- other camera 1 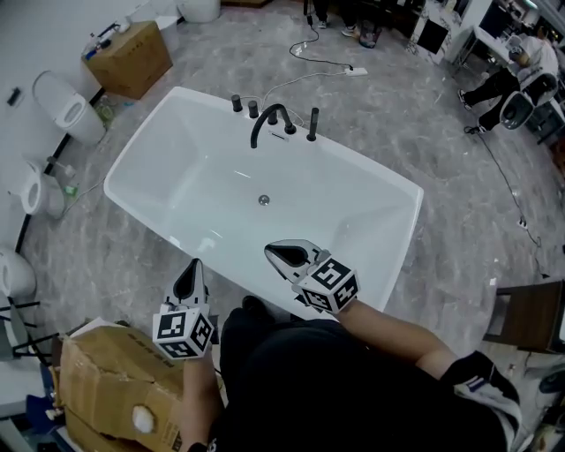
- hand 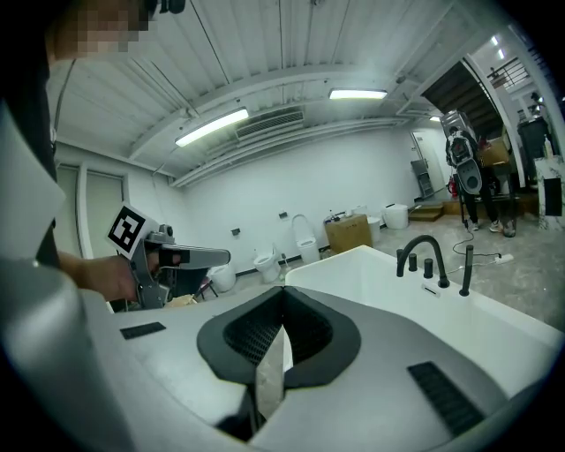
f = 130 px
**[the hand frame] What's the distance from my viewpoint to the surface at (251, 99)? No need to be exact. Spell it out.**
one hundred sixty-seven centimetres

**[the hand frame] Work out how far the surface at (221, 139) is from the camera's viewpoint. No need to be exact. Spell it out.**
two hundred thirty-seven centimetres

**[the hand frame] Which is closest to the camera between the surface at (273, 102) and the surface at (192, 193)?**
the surface at (273, 102)

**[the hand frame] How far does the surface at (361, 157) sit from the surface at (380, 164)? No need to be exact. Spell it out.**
fifty-nine centimetres

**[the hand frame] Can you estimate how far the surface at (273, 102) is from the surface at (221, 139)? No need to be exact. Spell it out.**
one hundred twenty-nine centimetres

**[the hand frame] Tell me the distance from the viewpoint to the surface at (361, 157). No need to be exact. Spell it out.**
two hundred eighty-nine centimetres

